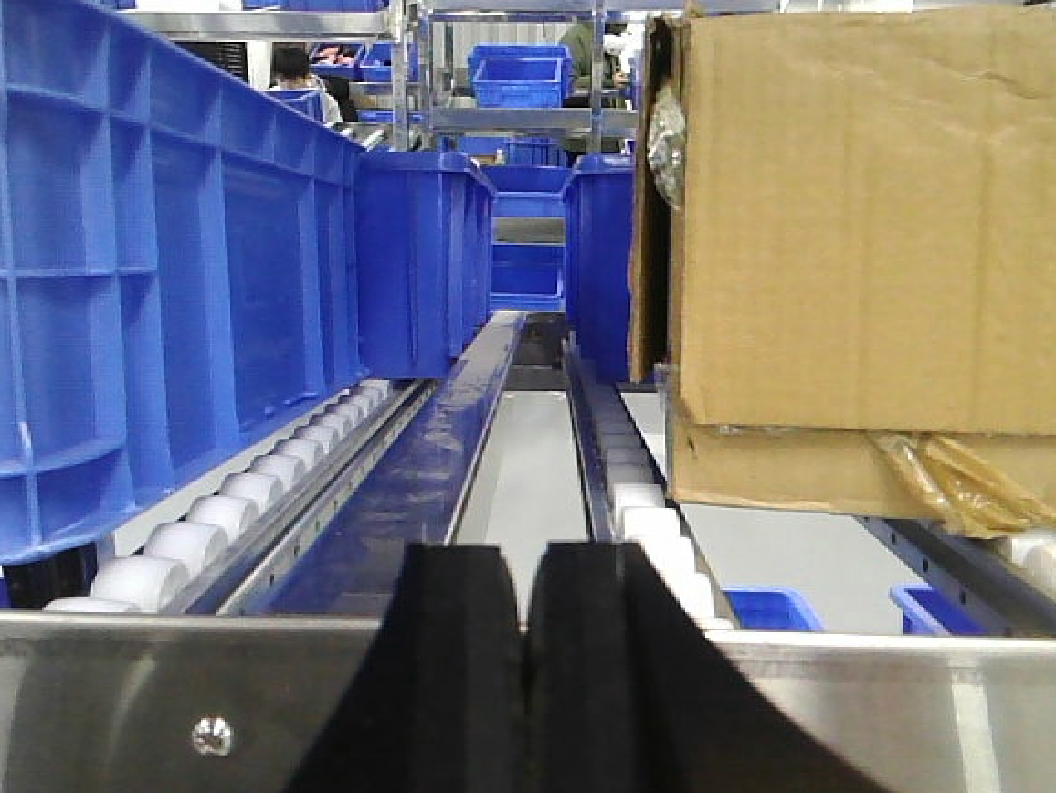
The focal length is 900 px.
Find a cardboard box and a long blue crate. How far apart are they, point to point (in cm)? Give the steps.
Cardboard box: pixel (879, 249), depth ≈ 33.9 cm
Long blue crate: pixel (123, 265), depth ≈ 29.8 cm
Difference across the image ≈ 26.5 cm
Depth difference = 33.9 - 29.8 = 4.1 cm
Distance = √(difference across the image² + depth difference²) = √(26.5² + 4.1²) = 26.8 cm
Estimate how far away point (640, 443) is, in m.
0.491
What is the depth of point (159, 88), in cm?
31.4
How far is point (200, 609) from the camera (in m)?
0.292
